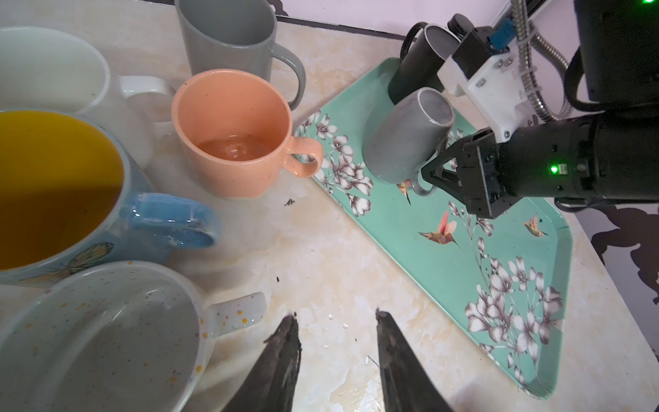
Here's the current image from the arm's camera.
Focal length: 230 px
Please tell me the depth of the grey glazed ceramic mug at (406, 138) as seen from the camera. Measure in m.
0.264 m

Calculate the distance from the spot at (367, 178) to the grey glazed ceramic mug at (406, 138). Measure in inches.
3.0 in

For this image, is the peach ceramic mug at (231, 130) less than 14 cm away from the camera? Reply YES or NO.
NO

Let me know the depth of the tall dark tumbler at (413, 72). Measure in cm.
34.1 cm

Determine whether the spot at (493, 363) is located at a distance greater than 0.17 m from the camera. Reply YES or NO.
YES

